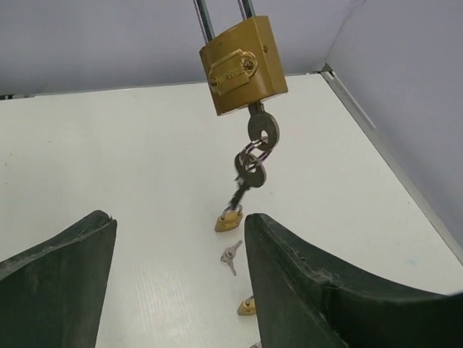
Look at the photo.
### Swiping the small brass padlock at pixel (229, 219) away from the gripper: right or left, from the camera's view?
right

### From the camera's view, which side of the gripper, right or left, is opposite the side the small brass padlock at pixel (229, 219) is on?
left

### Which gripper side, right or left, should face away from the key at pixel (229, 252) for a sideways push, as the camera sees it?
left

